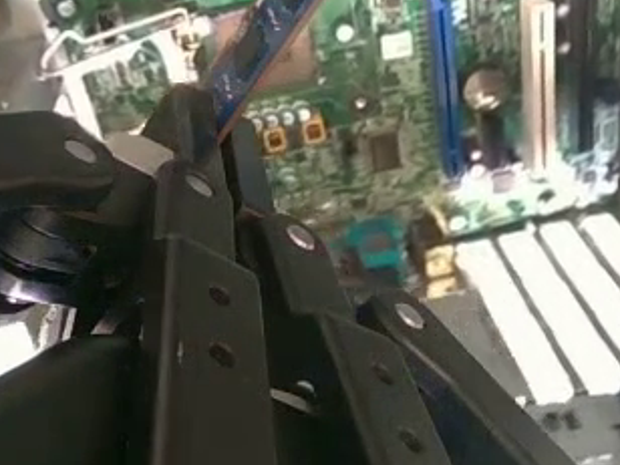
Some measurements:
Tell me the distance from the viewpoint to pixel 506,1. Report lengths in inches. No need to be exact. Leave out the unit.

14

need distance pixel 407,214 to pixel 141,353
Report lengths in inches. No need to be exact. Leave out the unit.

14

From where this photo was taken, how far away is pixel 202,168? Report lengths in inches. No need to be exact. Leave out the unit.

5

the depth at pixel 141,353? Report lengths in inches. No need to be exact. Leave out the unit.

3

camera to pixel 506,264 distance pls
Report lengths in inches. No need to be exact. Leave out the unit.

16

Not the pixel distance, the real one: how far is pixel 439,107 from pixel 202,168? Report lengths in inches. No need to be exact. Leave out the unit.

11

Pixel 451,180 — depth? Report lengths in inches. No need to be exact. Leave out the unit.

16

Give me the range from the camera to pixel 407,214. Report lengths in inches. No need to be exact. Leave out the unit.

17

